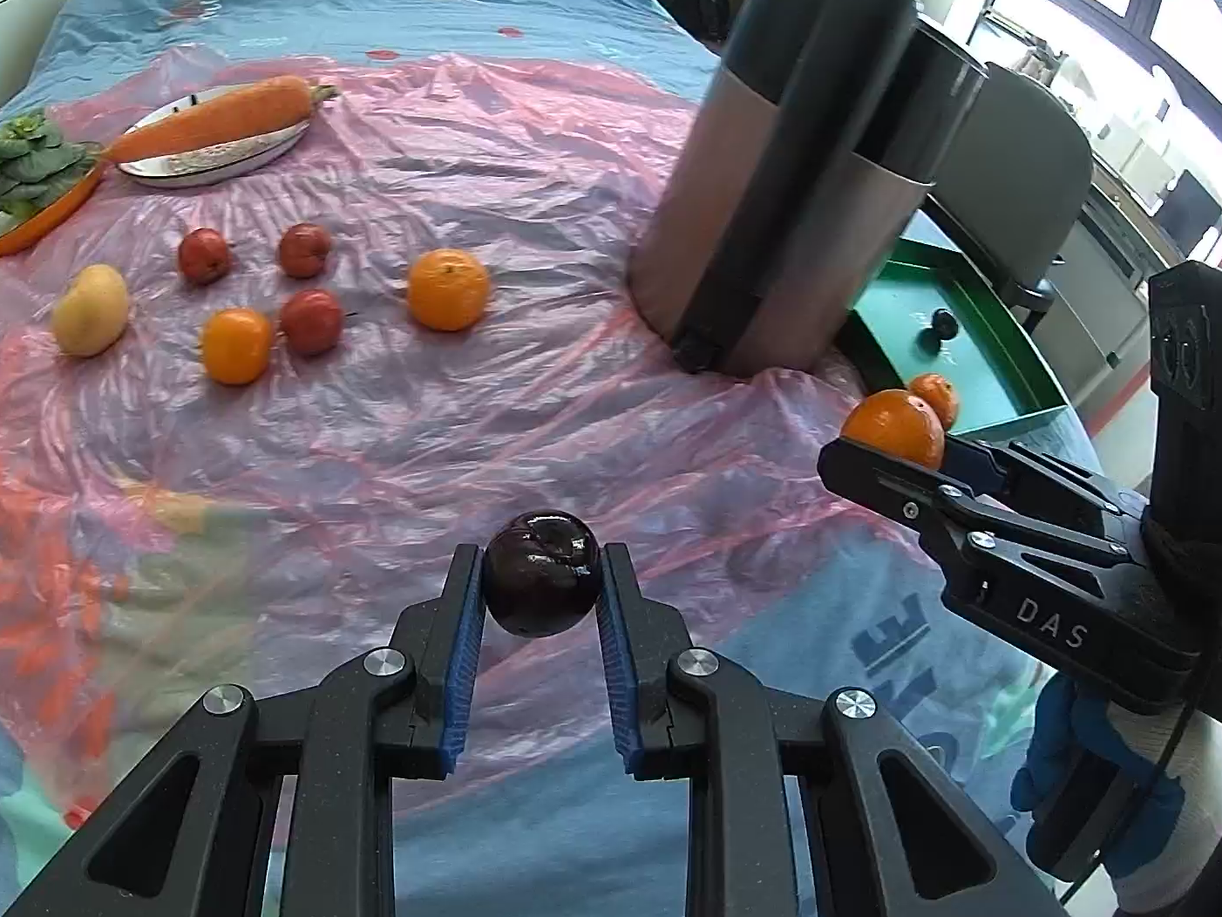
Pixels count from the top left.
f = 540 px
**teleop here, will the orange at (447, 284) fit between the pads at 8cm open?**
Yes

**Of the green tray at (907, 281) and the orange at (447, 284), which lies nearer to the camera?**
Going with the orange.

**Using depth, how far is the green tray at (907, 281) from the orange at (447, 284)?**
That's roughly 45.2cm.

